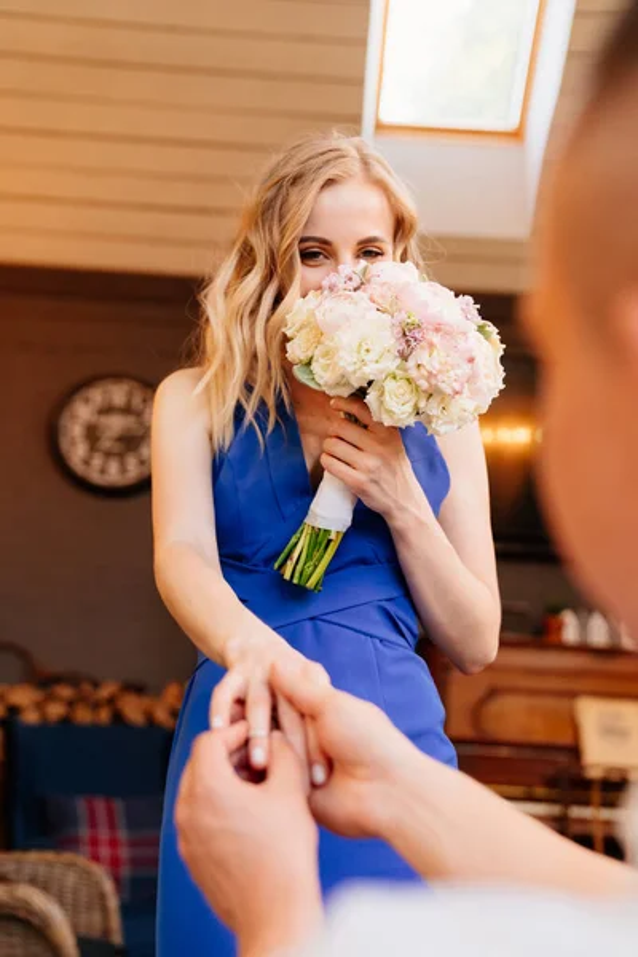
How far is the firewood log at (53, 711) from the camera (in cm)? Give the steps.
Edges: (39, 718), (69, 718)
True span ≈ 15.5 cm
Apparent span = 69 − 39 = 30 px
Focal length ≈ 1460 px
Distance from the camera = focal length × true span ÷ apparent span = 1460 × 15.5 ÷ 30 = 754.3 cm
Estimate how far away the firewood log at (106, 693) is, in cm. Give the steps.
Edges: (95, 691), (119, 691)
True span ≈ 13.0 cm
Apparent span = 119 − 95 = 24 px
Distance from the camera = focal length × true span ÷ apparent span = 1460 × 13.0 ÷ 24 = 790.8 cm
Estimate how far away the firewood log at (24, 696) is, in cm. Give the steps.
Edges: (0, 697), (43, 697)
True span ≈ 22.6 cm
Apparent span = 43 − 0 = 43 px
Distance from the camera = focal length × true span ÷ apparent span = 1460 × 22.6 ÷ 43 = 767.3 cm
